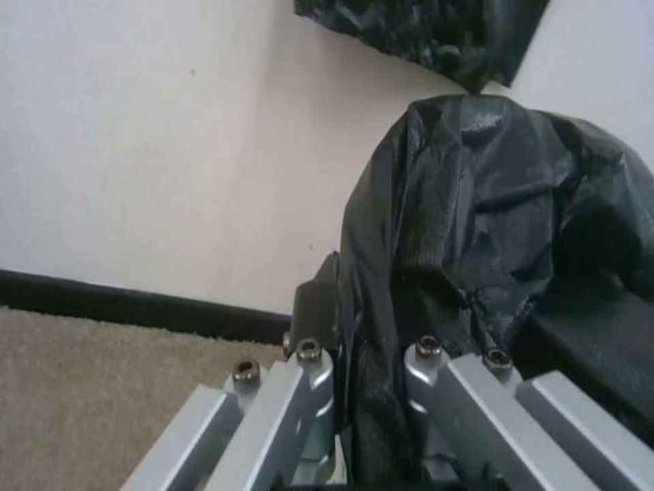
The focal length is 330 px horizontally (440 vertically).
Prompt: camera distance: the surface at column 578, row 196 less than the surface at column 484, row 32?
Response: Yep

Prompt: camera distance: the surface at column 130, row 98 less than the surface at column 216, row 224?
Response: Yep

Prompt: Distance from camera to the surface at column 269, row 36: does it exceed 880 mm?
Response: Nope

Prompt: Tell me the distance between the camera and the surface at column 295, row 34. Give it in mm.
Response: 398 mm

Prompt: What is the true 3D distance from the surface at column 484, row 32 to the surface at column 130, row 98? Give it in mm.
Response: 431 mm

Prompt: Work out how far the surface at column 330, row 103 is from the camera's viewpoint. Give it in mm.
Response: 441 mm

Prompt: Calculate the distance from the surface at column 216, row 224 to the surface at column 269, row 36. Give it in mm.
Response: 217 mm

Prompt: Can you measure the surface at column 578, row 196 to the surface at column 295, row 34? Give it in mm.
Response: 348 mm

